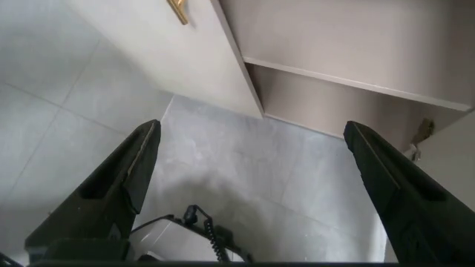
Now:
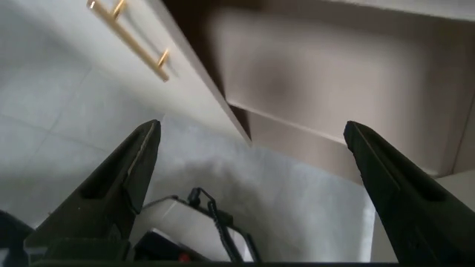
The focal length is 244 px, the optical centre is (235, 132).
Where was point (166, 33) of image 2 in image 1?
out of view
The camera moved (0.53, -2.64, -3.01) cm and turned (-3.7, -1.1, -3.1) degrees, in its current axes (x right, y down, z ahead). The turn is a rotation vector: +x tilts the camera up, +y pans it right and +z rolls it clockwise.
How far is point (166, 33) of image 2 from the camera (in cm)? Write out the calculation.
Match in image 1: out of view, so can't triangulate
Depth ~ 29.5 cm
